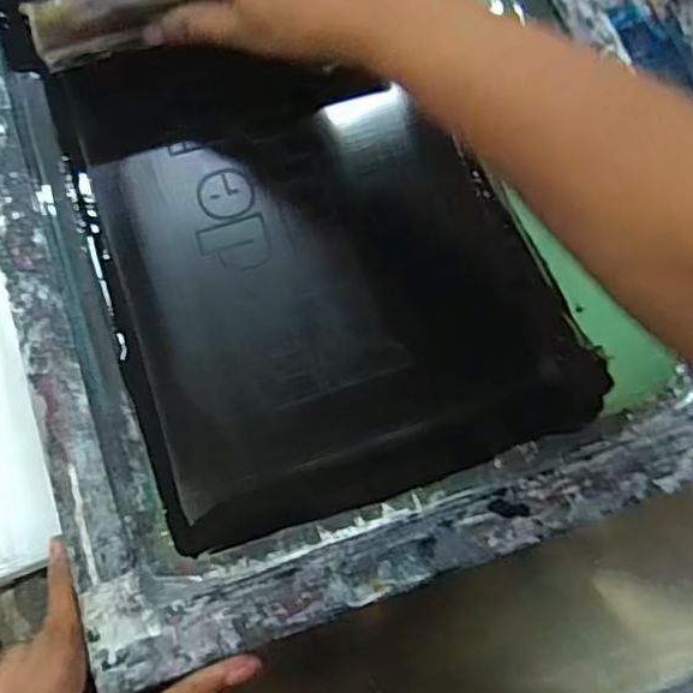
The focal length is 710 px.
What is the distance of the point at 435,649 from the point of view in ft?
2.211

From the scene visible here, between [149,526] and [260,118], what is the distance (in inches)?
10.20

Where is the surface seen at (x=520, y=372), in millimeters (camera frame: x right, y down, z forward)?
(101, 15, 437)

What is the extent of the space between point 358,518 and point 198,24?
0.956 feet

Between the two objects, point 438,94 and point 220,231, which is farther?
point 220,231

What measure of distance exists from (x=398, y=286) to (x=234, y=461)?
143mm

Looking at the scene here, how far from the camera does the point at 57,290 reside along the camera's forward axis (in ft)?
1.248

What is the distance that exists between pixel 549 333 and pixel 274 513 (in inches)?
7.74

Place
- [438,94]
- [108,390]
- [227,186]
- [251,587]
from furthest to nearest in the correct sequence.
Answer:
[227,186] → [108,390] → [251,587] → [438,94]

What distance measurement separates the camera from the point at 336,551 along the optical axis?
369 millimetres

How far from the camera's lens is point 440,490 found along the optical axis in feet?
1.354

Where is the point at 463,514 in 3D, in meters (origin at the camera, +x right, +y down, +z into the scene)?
(0.058, 0.086, 0.382)

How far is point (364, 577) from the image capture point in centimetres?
36.8

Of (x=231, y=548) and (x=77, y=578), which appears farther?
(x=231, y=548)

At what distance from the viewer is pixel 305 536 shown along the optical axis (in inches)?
15.66

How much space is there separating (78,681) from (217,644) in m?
0.066

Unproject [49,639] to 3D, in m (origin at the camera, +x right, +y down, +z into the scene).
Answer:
(-0.144, 0.141, 0.339)

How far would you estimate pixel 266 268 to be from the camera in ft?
1.414

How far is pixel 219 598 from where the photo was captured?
353 mm

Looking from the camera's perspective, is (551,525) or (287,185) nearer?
(551,525)

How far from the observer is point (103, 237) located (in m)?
0.421

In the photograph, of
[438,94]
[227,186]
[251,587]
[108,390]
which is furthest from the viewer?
[227,186]

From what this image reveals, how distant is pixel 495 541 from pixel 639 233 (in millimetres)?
172
